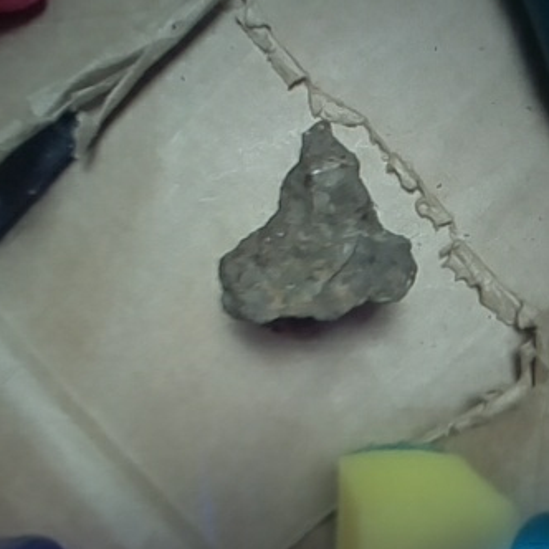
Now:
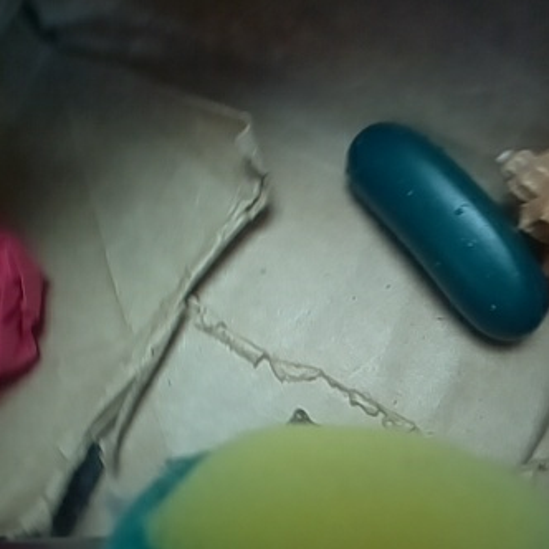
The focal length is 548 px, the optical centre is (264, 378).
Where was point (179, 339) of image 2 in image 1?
[211, 29]
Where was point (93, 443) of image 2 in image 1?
[70, 112]
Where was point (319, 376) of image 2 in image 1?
[362, 125]
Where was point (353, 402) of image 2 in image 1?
[389, 168]
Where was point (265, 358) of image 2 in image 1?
[304, 82]
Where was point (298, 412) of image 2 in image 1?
[321, 159]
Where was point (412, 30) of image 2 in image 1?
out of view
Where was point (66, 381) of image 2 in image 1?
[65, 40]
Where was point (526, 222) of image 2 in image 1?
out of view
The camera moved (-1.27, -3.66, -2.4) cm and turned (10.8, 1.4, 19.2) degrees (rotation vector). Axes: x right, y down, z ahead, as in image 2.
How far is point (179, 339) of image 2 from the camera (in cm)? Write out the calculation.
Same point in image 1: (211, 29)
Lens distortion: too large to triangulate
Depth by eye ~ 15.8 cm
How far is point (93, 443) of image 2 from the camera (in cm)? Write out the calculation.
Same point in image 1: (70, 112)
Lens distortion: too large to triangulate
Depth by eye ~ 14.8 cm
